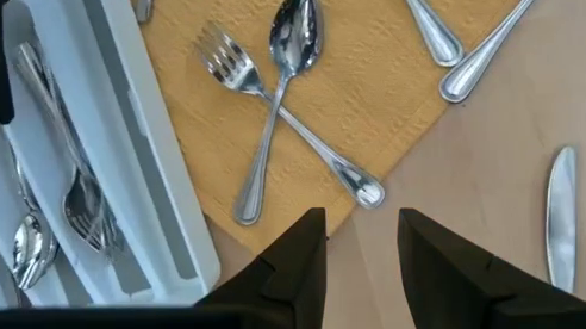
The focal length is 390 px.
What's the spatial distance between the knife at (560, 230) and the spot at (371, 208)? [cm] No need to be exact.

13 centimetres

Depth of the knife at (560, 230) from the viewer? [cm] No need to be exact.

25 centimetres

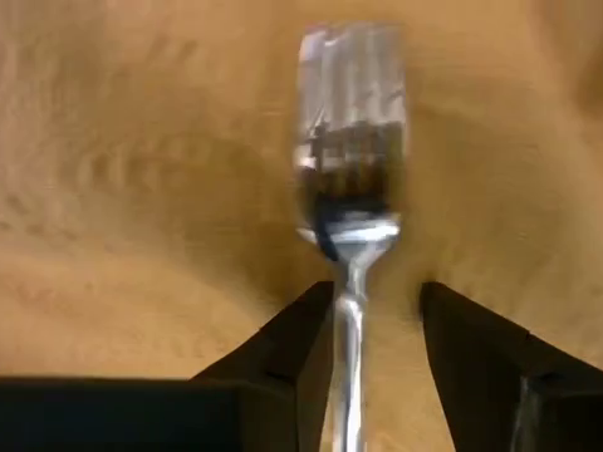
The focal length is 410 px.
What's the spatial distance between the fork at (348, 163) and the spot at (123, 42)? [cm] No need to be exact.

5 centimetres

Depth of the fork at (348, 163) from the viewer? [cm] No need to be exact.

9 centimetres

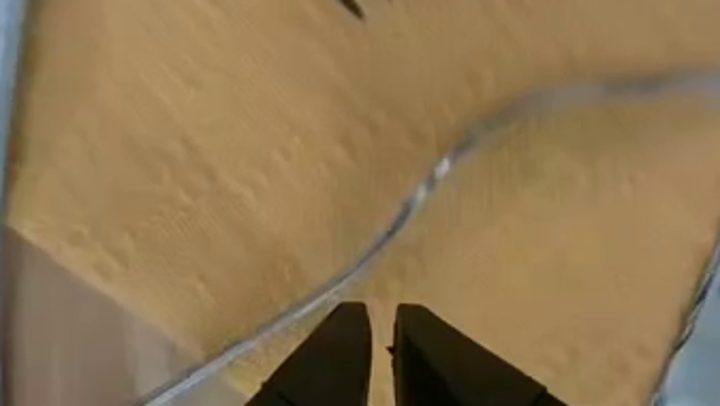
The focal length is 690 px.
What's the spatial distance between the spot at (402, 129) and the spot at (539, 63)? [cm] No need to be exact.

3 centimetres

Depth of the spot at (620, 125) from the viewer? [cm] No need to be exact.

16 centimetres

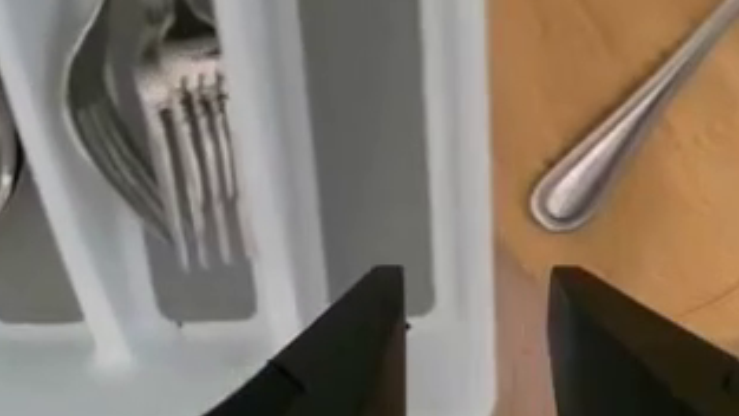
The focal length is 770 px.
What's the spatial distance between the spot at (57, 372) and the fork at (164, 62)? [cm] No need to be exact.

12 centimetres

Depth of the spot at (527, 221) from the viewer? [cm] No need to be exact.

24 centimetres

